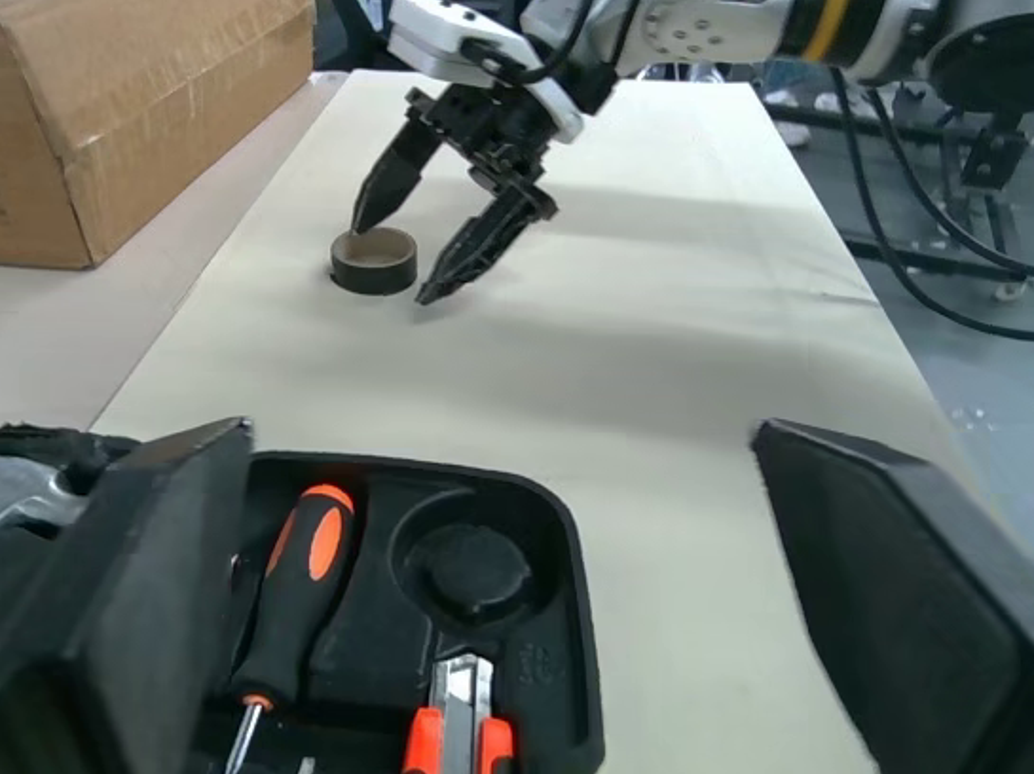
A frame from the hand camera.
### What's the minimum gripper opening that fits around the small grey tape roll, in inches? Tell me briefly.
Around 1.8 inches, I'd say.

### whats closer to the camera the orange-and-black screwdriver seen at (306, 562) or the small grey tape roll
Answer in a sentence.
The nearer one is the orange-and-black screwdriver.

